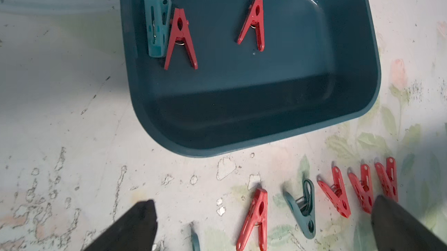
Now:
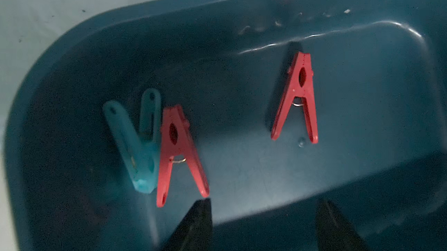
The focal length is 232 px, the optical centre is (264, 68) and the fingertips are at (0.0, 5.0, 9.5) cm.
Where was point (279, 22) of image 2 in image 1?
out of view
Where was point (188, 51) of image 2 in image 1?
out of view
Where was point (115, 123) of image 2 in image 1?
[149, 2]
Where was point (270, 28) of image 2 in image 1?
out of view
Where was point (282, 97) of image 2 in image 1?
[245, 20]
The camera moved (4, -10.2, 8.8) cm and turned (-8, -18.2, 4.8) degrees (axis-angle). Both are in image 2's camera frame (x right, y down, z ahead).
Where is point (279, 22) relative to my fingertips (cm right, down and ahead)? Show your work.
In image 1: out of view, so can't triangulate
Depth ≈ 14.0 cm
Right of the camera ≈ 0.9 cm
Down from the camera ≈ -2.6 cm
Offset = (right, down, depth) - fingertips = (0.9, -2.6, 14.0) - (0.0, 5.0, 9.5) = (0.9, -7.6, 4.5) cm
Would closing now pinch that exact spot? no
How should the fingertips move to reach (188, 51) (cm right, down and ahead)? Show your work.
In image 1: out of view, so can't triangulate
Depth ≈ 14.2 cm
Right of the camera = (x - centre x) × depth / focal length = (188 - 264) × 14.2 / 232 = -4.7 cm
Down from the camera = (y - centre y) × depth / focal length = (51 - 68) × 14.2 / 232 = -1.0 cm
Offset = (right, down, depth) - fingertips = (-4.7, -1.0, 14.2) - (0.0, 5.0, 9.5) = (-4.7, -6.0, 4.7) cm
Would closing now pinch that exact spot? no
